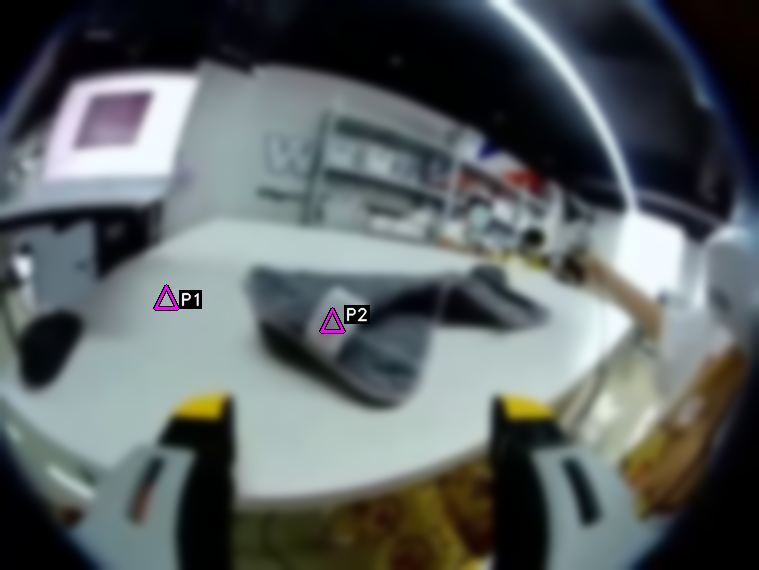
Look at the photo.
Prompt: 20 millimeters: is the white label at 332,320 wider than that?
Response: yes

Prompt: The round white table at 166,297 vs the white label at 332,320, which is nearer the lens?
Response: white label

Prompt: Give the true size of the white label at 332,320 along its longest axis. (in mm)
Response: 46

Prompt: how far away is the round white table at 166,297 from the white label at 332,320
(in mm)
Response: 243

